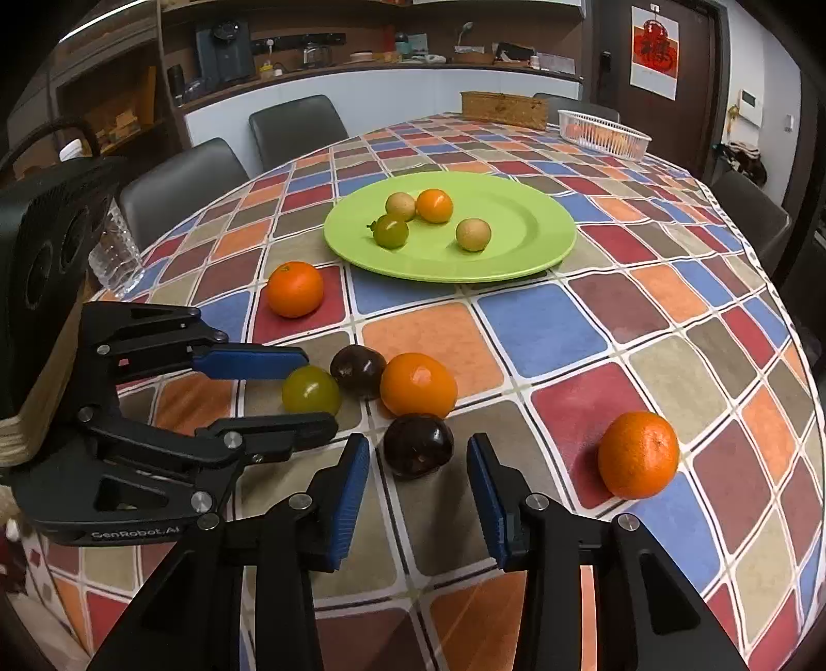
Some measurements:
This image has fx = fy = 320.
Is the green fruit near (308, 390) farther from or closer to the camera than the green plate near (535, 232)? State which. closer
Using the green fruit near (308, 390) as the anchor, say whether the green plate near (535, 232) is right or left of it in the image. right
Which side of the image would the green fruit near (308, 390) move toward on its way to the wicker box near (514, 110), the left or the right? right
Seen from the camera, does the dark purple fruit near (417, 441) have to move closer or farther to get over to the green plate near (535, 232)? farther
